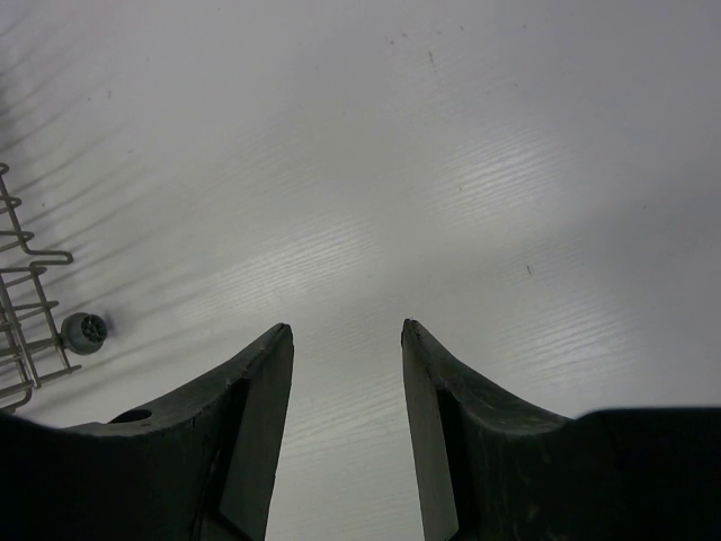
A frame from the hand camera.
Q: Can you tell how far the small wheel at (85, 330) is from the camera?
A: 358 millimetres
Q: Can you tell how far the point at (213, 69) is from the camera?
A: 350 millimetres
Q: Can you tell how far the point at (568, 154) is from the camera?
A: 305 millimetres
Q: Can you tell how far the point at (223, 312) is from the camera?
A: 368 millimetres
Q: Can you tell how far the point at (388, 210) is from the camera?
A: 333 millimetres
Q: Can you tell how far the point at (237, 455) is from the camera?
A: 78 millimetres
